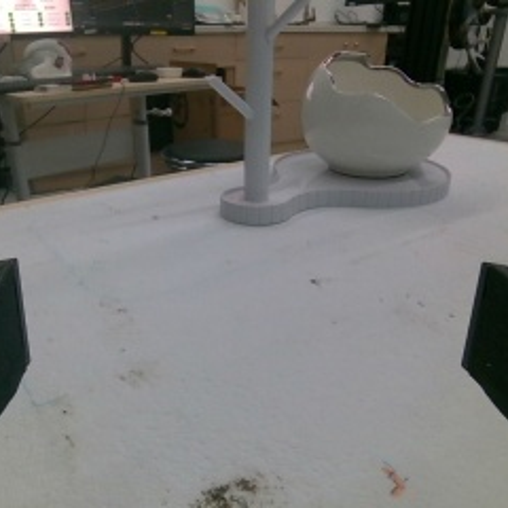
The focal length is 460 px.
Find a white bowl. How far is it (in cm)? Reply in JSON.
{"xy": [375, 115], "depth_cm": 37.6}
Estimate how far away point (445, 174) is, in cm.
42.9
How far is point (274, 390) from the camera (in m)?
0.185
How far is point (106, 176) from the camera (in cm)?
210.3
